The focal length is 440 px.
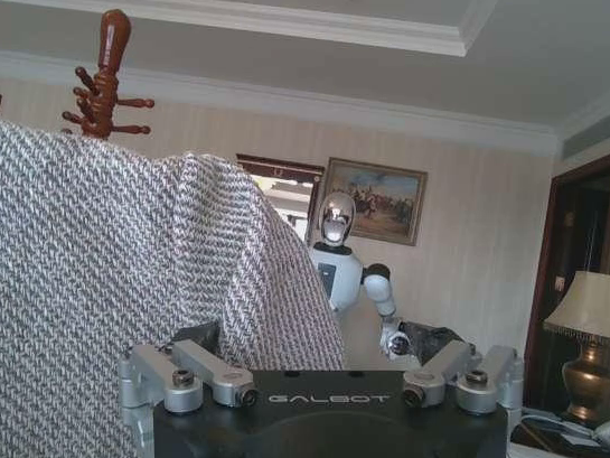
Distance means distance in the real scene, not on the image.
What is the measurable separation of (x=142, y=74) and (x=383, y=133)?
219.4cm

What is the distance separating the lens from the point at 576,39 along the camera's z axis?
231.6 centimetres

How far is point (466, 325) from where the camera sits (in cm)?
350.9

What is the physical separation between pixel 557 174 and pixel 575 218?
1.214ft

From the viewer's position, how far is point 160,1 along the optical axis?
9.224 feet

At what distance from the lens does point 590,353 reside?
7.110ft

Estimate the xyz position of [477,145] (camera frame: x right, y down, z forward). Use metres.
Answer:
(1.402, -0.685, 3.599)

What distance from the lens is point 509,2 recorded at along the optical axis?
2114mm

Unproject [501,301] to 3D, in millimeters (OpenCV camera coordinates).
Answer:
(1561, 578, 3500)

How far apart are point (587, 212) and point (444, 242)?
41.49 inches

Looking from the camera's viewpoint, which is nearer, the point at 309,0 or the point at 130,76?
the point at 309,0

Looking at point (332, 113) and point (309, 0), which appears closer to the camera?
point (309, 0)

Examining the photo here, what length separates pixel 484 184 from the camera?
357.4cm

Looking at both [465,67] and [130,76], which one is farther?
[130,76]

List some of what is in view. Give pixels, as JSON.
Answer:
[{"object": "jacket", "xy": [74, 307]}]

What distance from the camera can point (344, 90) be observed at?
3.499 m

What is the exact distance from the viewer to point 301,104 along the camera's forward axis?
3.748 meters

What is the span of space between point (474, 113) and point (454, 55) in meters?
0.988
